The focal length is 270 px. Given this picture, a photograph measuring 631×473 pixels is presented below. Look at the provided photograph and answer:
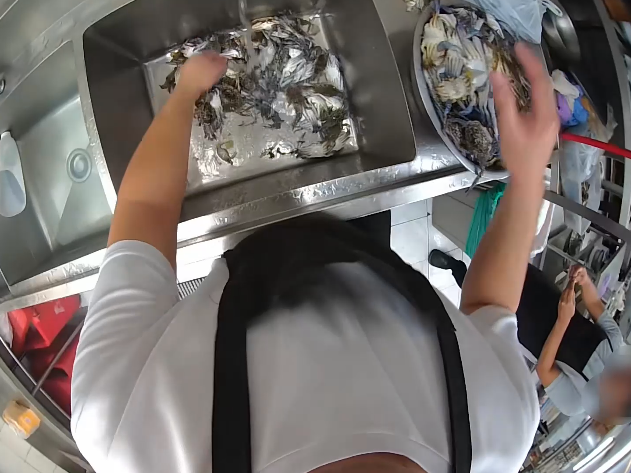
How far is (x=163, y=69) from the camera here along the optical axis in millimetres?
625

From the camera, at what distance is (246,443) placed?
0.395 feet

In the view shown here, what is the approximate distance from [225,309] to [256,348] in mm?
47

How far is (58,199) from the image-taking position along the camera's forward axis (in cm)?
59.5

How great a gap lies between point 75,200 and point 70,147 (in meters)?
0.18

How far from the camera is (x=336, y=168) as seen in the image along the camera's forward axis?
0.83m

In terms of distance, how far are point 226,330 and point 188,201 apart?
743 millimetres

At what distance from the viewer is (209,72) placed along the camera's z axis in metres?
0.39

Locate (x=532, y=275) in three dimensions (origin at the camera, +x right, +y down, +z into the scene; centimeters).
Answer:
(91.1, 15.6, 84.2)

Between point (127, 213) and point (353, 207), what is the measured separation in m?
0.38

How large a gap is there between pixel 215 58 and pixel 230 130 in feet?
1.15

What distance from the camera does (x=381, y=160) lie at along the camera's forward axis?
838 millimetres

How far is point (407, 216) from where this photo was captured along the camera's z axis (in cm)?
149.8

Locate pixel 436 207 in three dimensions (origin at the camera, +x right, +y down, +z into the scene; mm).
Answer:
(713, -168, 1465)

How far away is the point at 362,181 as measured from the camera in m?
0.51

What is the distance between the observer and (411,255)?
164.9cm

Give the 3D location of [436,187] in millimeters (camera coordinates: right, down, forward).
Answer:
(251, -100, 513)
